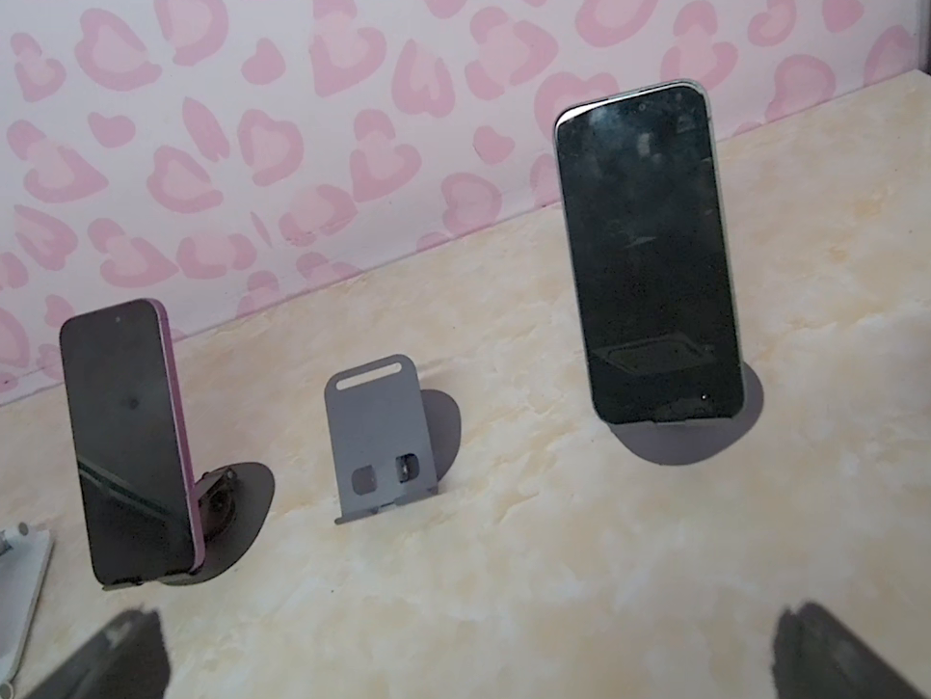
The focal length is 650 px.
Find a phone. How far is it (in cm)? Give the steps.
Location: (633, 146)
Edges: (572, 266), (726, 246)
Size in the image = sqrt((726 - 572)**2 + (266 - 246)**2) = 155 px
True size ~ 6.9 cm
Depth = focal length * true size / size in the image = 650 * 6.9 / 155 = 28.9 cm
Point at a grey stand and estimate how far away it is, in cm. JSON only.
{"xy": [672, 443], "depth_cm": 34.1}
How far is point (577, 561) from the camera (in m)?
0.313
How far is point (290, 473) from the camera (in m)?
0.429
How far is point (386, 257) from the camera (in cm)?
62.8
